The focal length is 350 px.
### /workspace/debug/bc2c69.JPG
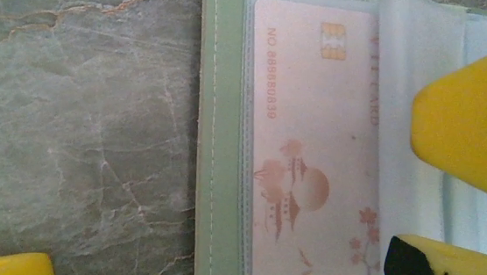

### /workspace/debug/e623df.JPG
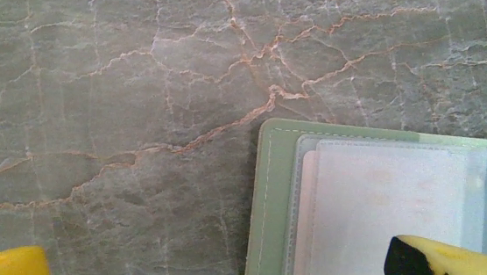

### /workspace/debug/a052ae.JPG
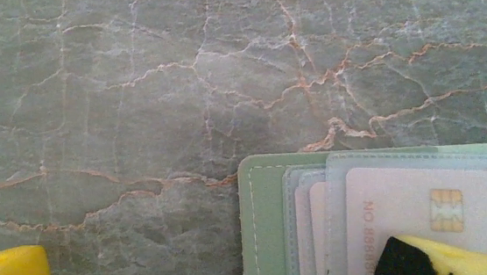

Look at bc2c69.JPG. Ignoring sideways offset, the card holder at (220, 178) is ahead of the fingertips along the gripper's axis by one centimetre.
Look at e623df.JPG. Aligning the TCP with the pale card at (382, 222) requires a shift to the right.
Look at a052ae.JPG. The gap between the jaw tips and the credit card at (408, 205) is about five centimetres.
